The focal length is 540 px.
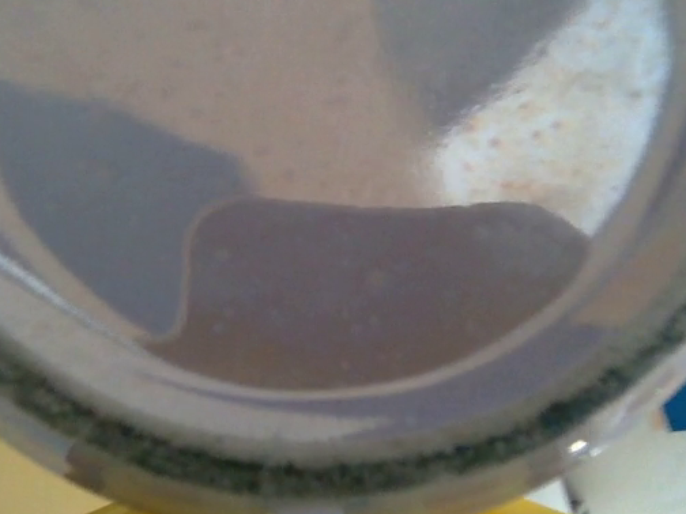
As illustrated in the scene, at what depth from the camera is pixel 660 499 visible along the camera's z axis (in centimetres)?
66.4

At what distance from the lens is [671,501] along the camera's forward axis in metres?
0.66

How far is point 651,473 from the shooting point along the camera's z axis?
669mm

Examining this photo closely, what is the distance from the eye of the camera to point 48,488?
0.721 feet

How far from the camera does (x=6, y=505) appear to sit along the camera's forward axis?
0.20m

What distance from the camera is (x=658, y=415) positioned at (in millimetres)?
663

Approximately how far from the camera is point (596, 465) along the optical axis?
70.3 cm
